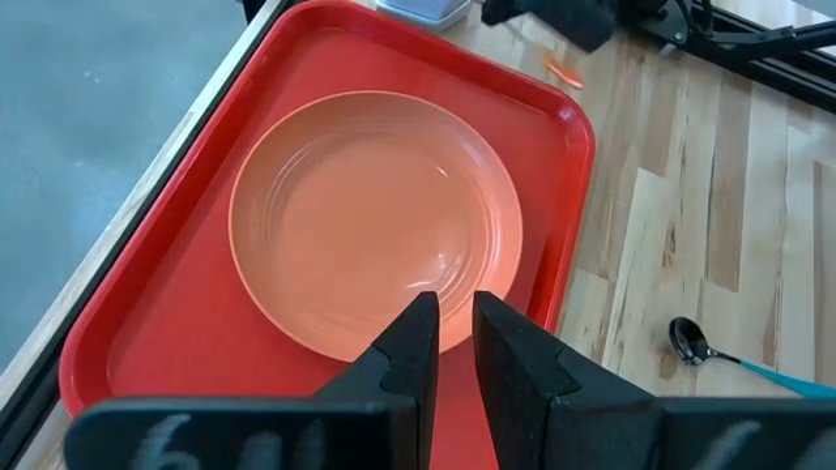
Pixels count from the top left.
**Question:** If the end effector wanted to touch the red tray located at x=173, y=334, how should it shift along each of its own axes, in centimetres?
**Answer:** left by 21.0 cm, down by 13.1 cm and forward by 19.3 cm

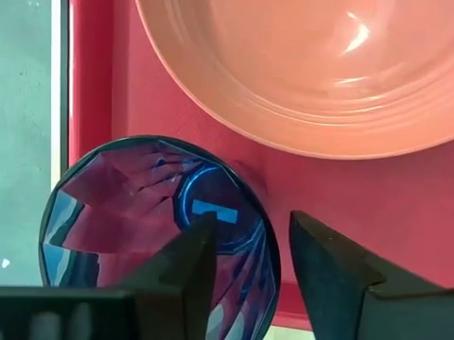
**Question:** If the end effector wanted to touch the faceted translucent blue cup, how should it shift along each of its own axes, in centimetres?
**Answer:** left by 5.9 cm, up by 0.7 cm and forward by 0.6 cm

